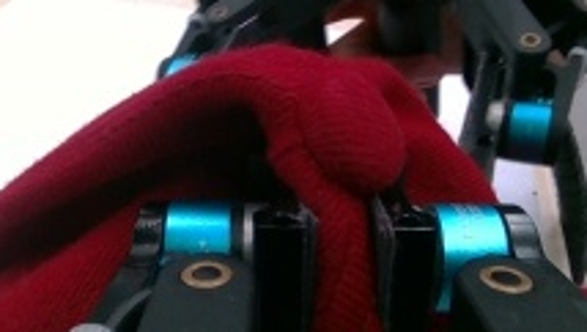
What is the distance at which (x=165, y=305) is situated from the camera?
0.213ft

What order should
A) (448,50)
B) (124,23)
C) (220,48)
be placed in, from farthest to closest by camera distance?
(124,23) → (448,50) → (220,48)

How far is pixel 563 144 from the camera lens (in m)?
0.152

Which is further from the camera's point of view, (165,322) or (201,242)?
(201,242)

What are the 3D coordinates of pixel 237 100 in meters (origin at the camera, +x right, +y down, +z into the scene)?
(-0.009, -0.010, 0.091)

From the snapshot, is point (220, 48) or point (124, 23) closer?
point (220, 48)

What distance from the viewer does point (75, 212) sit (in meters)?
0.100

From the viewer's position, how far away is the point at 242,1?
186 millimetres

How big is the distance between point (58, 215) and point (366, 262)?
5.2cm

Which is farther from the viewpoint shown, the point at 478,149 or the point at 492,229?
the point at 478,149

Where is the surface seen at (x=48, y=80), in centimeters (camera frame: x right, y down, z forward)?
(-20.4, -7.1, 48.2)

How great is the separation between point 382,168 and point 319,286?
0.063ft

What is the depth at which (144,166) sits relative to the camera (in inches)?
3.84

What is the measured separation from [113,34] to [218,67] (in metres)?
0.496

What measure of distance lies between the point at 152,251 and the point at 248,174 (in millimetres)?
23

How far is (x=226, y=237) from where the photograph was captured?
0.083 m

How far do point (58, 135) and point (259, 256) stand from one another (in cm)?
38.2

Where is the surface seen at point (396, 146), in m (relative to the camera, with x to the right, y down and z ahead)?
(0.015, -0.003, 0.091)

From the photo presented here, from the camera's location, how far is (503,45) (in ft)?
0.514

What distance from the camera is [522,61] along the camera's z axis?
0.152 m

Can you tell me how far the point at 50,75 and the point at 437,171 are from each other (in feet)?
1.490

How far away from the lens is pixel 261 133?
0.305 feet

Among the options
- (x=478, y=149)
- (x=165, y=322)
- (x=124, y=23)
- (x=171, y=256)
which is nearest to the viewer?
(x=165, y=322)
